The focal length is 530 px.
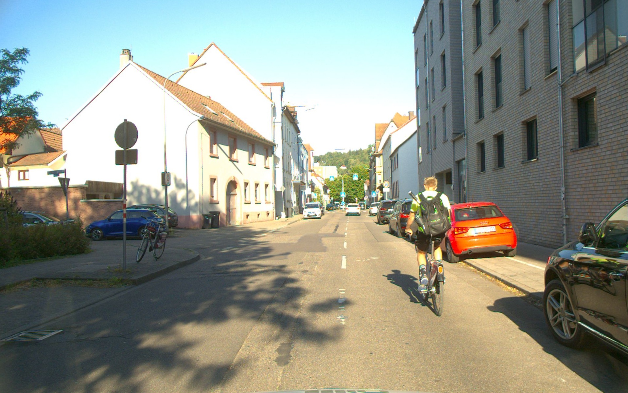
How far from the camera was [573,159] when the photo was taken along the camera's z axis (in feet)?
43.9

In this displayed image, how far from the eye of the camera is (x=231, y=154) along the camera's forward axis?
39217mm

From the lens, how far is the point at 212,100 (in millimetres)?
48669

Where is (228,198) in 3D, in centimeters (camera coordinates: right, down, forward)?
(-667, 37, 3870)

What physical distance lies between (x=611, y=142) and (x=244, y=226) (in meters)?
27.6

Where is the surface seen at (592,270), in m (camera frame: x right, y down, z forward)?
(2.56, 0.68, 4.95)

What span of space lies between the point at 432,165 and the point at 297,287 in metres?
26.7

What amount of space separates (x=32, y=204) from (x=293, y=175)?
39.5m

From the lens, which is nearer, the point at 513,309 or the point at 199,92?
the point at 513,309

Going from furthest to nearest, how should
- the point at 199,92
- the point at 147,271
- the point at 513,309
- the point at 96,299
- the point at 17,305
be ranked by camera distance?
the point at 199,92, the point at 147,271, the point at 96,299, the point at 17,305, the point at 513,309

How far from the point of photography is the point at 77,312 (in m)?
8.37

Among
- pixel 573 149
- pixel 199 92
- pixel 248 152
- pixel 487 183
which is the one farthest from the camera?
pixel 199 92

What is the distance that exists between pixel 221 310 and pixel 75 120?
31.3 metres

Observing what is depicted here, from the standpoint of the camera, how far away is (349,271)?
11.8 metres

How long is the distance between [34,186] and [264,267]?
27.3 meters

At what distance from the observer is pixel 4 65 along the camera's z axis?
1699 cm

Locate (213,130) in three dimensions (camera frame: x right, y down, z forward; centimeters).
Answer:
(-715, -406, 3579)

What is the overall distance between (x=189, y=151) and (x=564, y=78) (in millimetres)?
24491

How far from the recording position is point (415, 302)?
322 inches

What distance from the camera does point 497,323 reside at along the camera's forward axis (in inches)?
262

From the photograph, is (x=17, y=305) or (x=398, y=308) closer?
(x=398, y=308)

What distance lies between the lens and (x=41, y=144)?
38400 millimetres

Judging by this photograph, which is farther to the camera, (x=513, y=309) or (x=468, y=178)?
(x=468, y=178)
